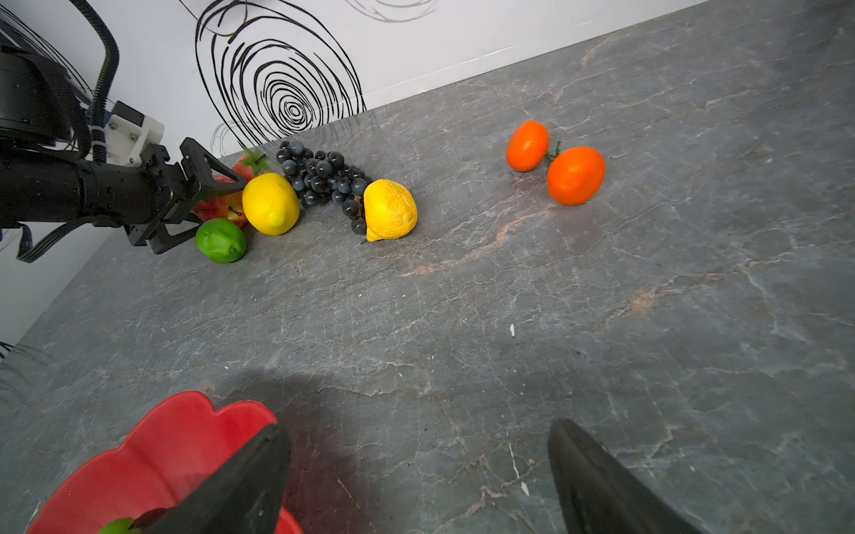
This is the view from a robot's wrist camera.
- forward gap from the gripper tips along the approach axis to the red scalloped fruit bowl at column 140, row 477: 7 centimeters
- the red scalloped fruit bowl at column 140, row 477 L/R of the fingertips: left
